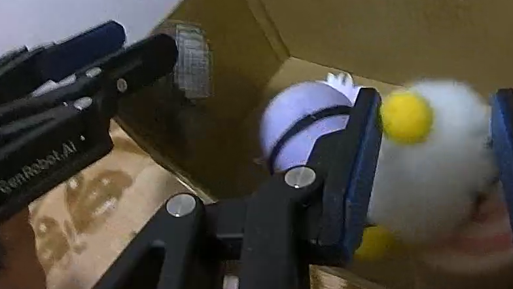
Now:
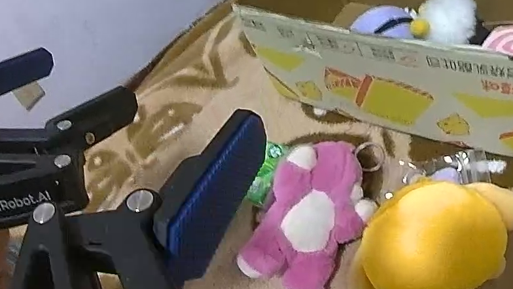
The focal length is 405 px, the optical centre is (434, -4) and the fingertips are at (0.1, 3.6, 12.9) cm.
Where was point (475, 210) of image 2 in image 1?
out of view
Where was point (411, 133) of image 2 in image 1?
[348, 272]
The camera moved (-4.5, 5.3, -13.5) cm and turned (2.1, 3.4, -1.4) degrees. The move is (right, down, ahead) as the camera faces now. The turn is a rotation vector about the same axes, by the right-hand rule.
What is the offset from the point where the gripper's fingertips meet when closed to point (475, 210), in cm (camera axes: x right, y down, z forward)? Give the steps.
Same point in image 1: out of view, so can't triangulate
Depth by eye ≈ 21.3 cm
Right of the camera ≈ 2.4 cm
Down from the camera ≈ 12.5 cm
From the fingertips = (right, down, depth) - fingertips = (2.4, 12.5, 21.3) - (0.1, 3.6, 12.9) = (2.3, 8.9, 8.4) cm
Between the fingers? no
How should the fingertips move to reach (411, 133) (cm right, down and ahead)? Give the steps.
Same point in image 1: (348, 272)
Lens distortion: too large to triangulate
Depth by eye ≈ 30.7 cm
Right of the camera ≈ -1.8 cm
Down from the camera ≈ 10.8 cm
From the fingertips = (right, down, depth) - fingertips = (-1.8, 10.8, 30.7) - (0.1, 3.6, 12.9) = (-1.9, 7.2, 17.8) cm
Between the fingers? no
